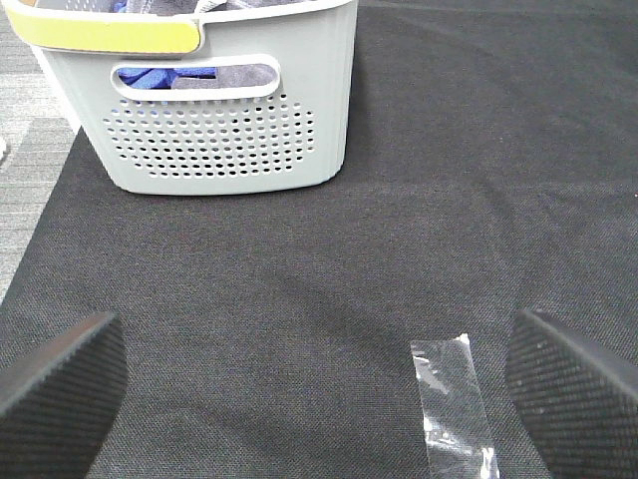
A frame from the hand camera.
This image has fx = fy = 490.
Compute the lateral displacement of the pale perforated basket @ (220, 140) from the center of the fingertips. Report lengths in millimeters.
Roughly 76 mm to the left.

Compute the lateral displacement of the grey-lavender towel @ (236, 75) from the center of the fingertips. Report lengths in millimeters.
Roughly 55 mm to the left.

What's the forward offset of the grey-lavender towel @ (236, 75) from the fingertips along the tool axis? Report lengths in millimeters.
Close to 278 mm.

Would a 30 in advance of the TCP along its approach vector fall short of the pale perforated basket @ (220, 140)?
no

